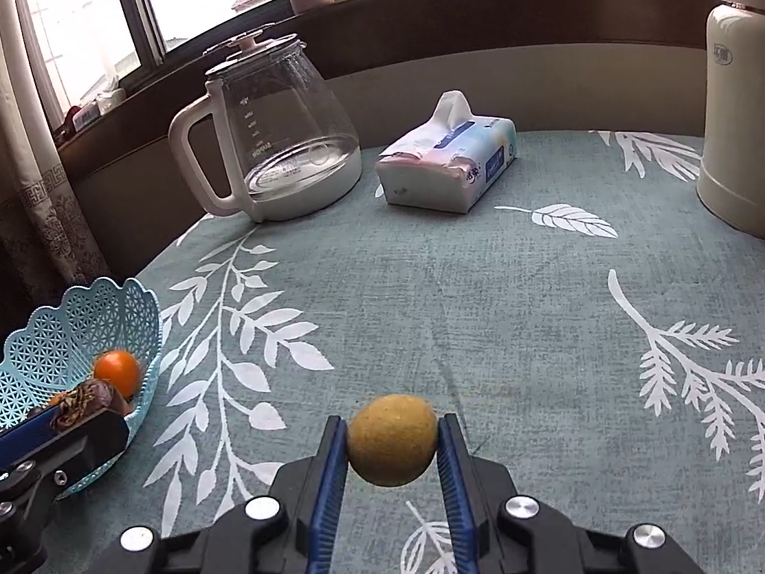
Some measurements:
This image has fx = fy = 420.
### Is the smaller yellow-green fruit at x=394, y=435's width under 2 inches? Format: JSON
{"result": true}

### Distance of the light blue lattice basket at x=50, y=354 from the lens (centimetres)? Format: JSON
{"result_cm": 29.8}

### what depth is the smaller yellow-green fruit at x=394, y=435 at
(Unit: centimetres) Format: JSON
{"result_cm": 10.8}

